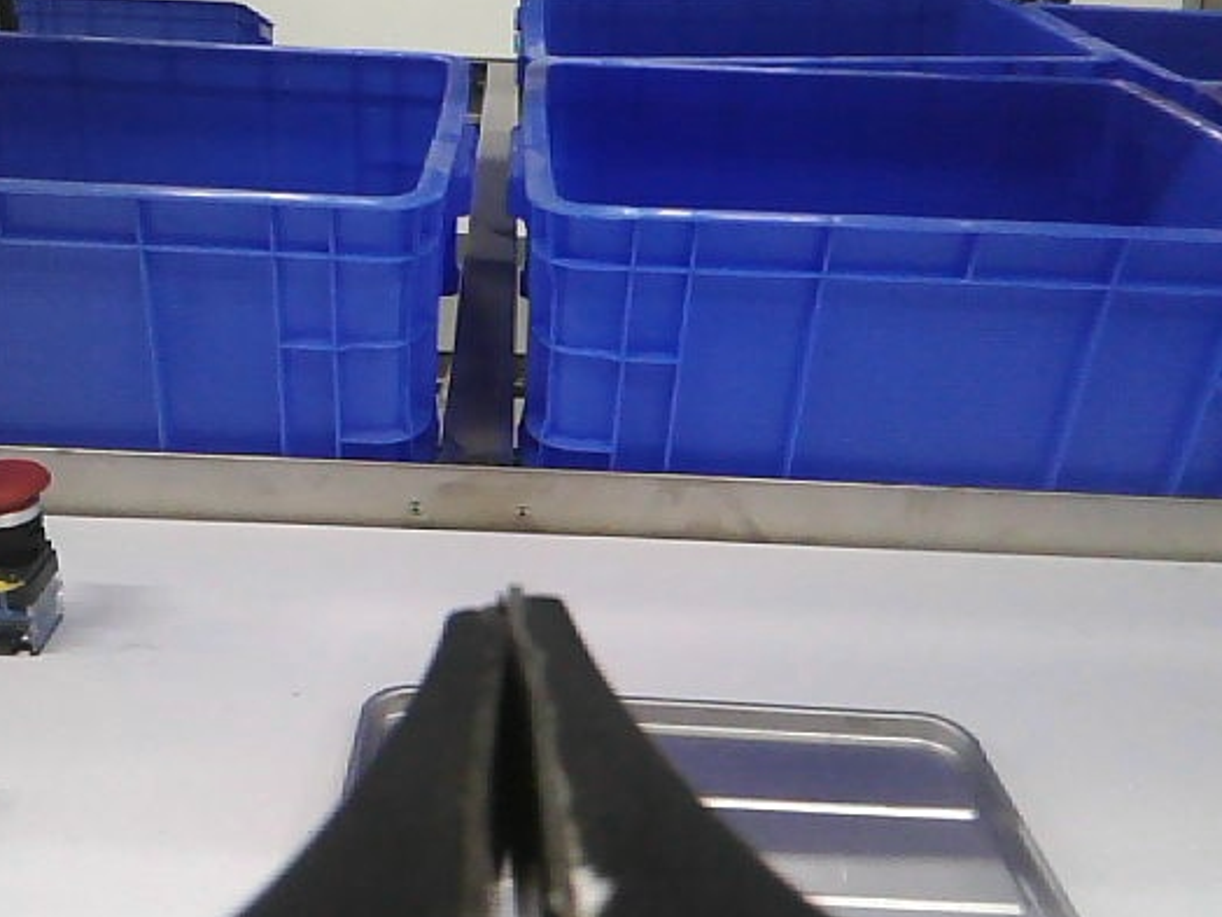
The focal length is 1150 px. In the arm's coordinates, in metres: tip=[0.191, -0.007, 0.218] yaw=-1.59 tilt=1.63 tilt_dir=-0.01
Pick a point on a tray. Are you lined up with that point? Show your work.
Tray: at (868, 764)
Going straight down, the gripper lands: below the picture
Offset right in the picture ≈ 0.137 m
Offset up in the picture ≈ 0.270 m
Picture right, in the arm's axes = (cos(yaw), sin(yaw)) = (cos(-1.59), sin(-1.59)) = (-0.019, -1.000)
Picture up, in the arm's axes = (-sin(yaw), cos(yaw)) = (1.000, -0.019)
Move = offset right * picture right + offset up * picture up = 0.137 * (-0.019, -1.000) + 0.270 * (1.000, -0.019) = (0.267, -0.142) m
Goal = tip + move = (0.191, -0.007) + (0.267, -0.142) = (0.458, -0.149) m
Length of the move = sqrt(0.267^2 + (-0.142)^2) = 0.302 m
Lined up (within 0.02 m)? 0.302 >= 0.02, so no
